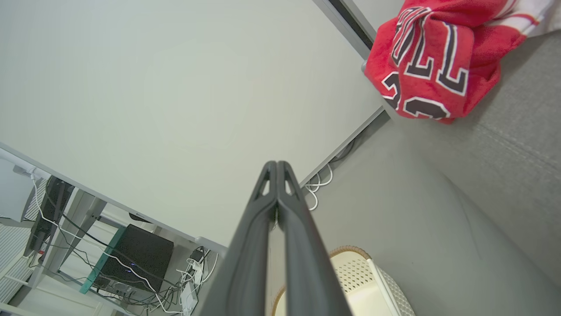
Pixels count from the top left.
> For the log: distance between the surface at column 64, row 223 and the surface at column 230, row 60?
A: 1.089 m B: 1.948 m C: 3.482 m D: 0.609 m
A
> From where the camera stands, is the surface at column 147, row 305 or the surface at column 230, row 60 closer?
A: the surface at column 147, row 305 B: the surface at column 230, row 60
B
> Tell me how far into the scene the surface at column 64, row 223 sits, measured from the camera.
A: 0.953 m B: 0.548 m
A
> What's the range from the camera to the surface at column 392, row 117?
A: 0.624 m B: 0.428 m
B
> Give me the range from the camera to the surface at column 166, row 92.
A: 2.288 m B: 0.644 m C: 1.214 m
B
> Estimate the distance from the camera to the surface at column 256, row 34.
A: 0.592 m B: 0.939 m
A
